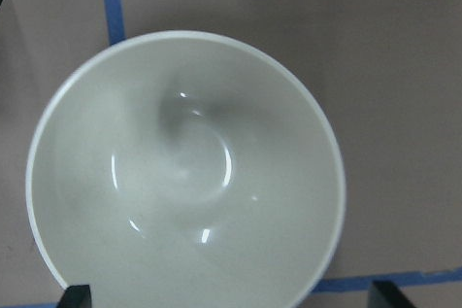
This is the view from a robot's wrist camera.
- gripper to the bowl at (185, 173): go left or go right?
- left
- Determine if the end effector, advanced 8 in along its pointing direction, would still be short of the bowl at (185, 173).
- no
